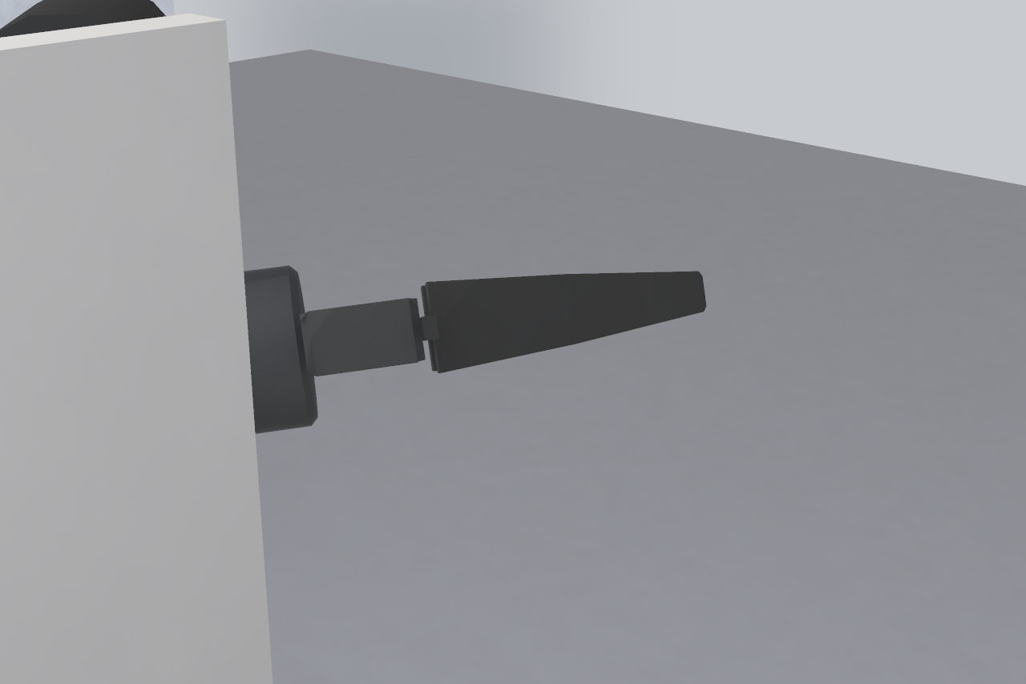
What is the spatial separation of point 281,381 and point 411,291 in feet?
10.097

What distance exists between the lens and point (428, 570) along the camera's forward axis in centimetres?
231.8

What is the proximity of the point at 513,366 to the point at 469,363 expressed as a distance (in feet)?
8.506

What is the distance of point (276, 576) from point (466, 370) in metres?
0.933

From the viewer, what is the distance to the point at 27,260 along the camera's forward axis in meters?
0.411

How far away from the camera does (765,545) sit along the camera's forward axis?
240.5 centimetres

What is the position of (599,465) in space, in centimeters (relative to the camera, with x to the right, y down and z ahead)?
(17.0, 24.5, 268.3)

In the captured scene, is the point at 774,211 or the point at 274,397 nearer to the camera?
the point at 274,397

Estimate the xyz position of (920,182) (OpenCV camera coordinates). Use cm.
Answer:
(139.9, -54.9, 466.5)

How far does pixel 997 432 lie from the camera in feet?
9.314

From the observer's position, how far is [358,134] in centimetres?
524.2

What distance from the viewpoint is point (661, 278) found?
1.866 ft

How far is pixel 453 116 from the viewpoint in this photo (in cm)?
555.1

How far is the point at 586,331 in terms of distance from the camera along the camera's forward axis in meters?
0.561

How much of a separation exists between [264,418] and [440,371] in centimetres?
7.3

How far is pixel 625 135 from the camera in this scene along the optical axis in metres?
5.263

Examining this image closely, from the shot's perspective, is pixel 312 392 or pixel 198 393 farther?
pixel 312 392

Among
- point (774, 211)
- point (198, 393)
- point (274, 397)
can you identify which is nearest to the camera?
point (198, 393)

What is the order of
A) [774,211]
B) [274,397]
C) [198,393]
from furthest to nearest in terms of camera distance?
[774,211], [274,397], [198,393]

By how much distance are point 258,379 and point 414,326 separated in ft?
0.217

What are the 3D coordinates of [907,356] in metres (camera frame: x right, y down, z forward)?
(0.934, 0.035, 3.215)

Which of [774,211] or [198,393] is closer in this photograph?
[198,393]

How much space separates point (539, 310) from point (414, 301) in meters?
0.058
